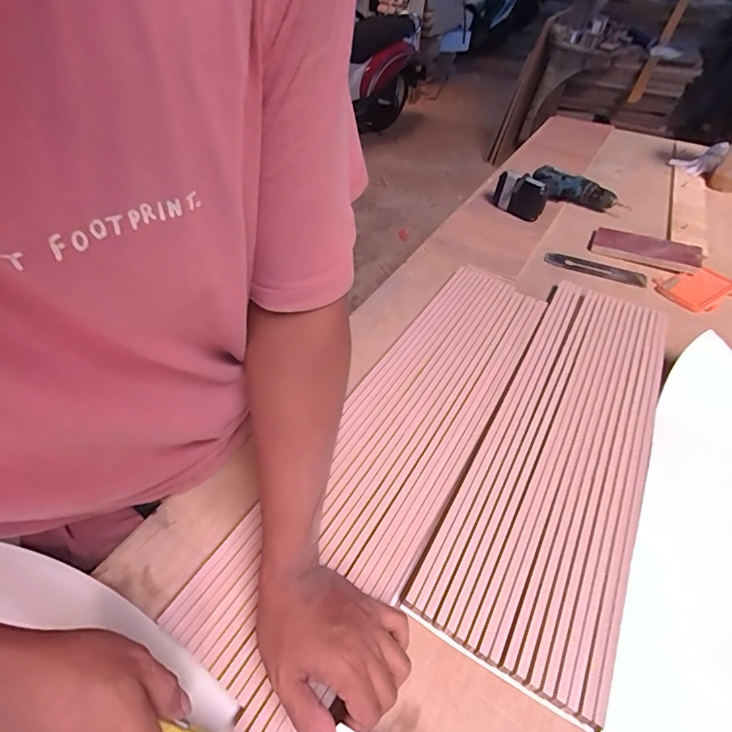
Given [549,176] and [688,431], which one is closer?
[688,431]

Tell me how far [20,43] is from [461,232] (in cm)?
81.8

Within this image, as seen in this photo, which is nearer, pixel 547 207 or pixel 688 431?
pixel 688 431

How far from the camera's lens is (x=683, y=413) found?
2.033 ft

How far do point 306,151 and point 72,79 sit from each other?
0.112 meters

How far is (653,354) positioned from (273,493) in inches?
23.84

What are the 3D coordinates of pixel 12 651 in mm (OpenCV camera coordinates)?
(-204, 165, 249)

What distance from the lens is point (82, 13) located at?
138mm

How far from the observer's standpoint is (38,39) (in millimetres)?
137

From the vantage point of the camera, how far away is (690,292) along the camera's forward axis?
2.674 feet

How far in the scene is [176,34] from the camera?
15.3 cm

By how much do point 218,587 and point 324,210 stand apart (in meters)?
0.350

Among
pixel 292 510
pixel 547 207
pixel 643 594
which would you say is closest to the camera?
pixel 292 510

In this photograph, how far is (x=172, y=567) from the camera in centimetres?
43.1

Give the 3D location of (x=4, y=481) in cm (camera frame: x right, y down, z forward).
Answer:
(-20.0, 6.4, 23.9)

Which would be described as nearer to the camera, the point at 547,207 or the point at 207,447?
the point at 207,447

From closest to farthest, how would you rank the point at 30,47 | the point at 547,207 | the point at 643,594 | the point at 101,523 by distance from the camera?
the point at 30,47 < the point at 101,523 < the point at 643,594 < the point at 547,207

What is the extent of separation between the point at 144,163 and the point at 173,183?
14mm

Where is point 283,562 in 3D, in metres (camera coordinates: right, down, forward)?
(-0.066, 0.158, 0.347)

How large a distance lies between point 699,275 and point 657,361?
0.307 metres

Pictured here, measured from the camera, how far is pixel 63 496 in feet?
0.900

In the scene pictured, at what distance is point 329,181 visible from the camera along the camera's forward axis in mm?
262

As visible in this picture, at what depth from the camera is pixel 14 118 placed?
14.4 centimetres
